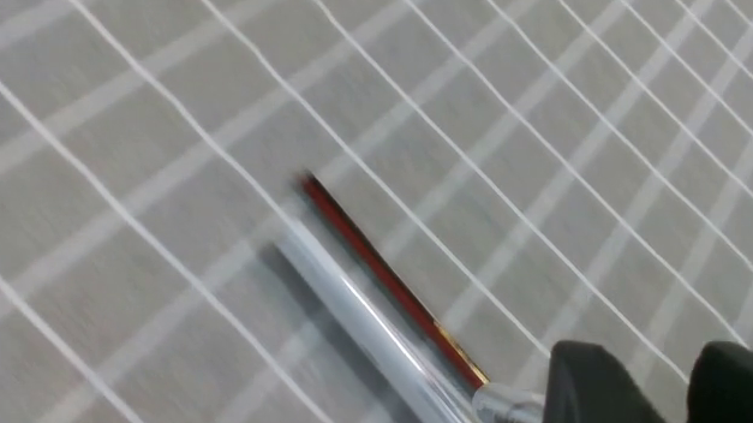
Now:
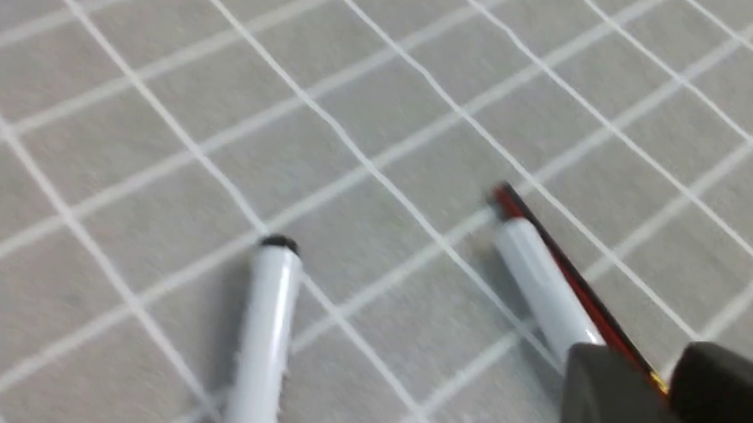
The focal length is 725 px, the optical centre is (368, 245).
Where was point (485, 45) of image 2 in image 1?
[303, 19]
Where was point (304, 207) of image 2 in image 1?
[155, 185]
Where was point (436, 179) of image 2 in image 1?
[271, 153]
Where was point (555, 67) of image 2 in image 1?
[364, 45]
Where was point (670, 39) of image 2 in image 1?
[454, 17]
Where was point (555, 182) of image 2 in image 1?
[368, 154]
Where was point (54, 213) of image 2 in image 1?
out of view
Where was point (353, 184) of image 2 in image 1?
[198, 160]
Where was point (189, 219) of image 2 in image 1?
[45, 202]
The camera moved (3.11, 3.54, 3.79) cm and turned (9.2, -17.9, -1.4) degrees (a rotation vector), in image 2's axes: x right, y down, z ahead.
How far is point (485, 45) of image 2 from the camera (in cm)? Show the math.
Match in image 1: (303, 19)
Lens distortion: small
With the camera's turn undone = (303, 19) rotated by (-9.2, 17.9, 1.4) degrees = (535, 140)
Parallax in y = 140 - 45 = 95 px
Pixels from centre = 140 - 245 = -105 px
Depth = (focal length * move down - pixels from centre * move ahead) / parallax = (725 * 3.54 - (-105) * 3.79) / 95 = (2566.5 - (-397.95)) / 95 = 2964.45 / 95 = 31.2 cm
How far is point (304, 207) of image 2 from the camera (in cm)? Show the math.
Match in image 1: (155, 185)
Lens distortion: small
With the camera's turn undone = (155, 185) rotated by (-9.2, 17.9, 1.4) degrees = (388, 300)
Parallax in y = 300 - 207 = 93 px
Pixels from centre = 300 - 245 = 55 px
Depth = (focal length * move down - pixels from centre * move ahead) / parallax = (725 * 3.54 - 55 * 3.79) / 93 = (2566.5 - 208.45) / 93 = 2358.05 / 93 = 25.4 cm
